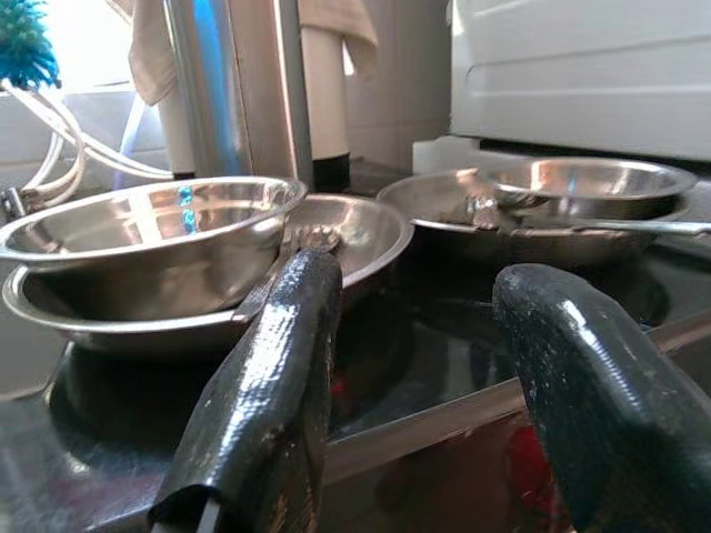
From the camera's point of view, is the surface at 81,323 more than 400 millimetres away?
No
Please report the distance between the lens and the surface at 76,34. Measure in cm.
The surface at 76,34 sits about 52 centimetres away.
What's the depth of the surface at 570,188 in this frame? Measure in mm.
I'd estimate 319 millimetres.
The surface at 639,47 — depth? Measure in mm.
352 millimetres from the camera.
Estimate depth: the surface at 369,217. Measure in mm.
The surface at 369,217 sits about 268 millimetres away.
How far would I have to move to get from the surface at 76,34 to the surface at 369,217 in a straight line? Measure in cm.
It comes to 48 centimetres.
